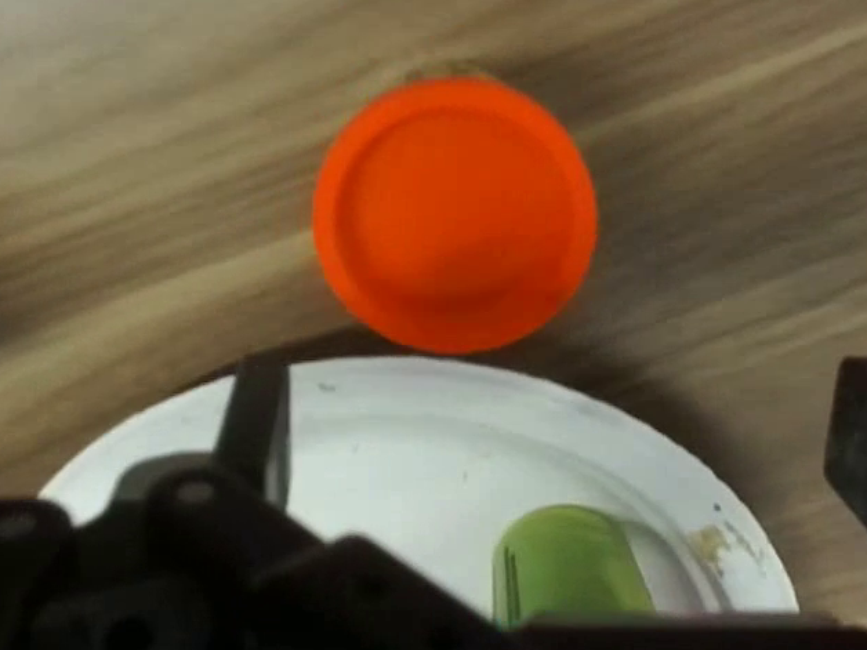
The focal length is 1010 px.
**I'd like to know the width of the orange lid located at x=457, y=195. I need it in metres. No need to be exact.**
0.05

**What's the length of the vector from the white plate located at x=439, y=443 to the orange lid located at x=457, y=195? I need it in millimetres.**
95

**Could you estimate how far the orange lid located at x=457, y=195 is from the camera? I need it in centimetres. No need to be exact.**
18

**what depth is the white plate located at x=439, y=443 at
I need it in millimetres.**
257

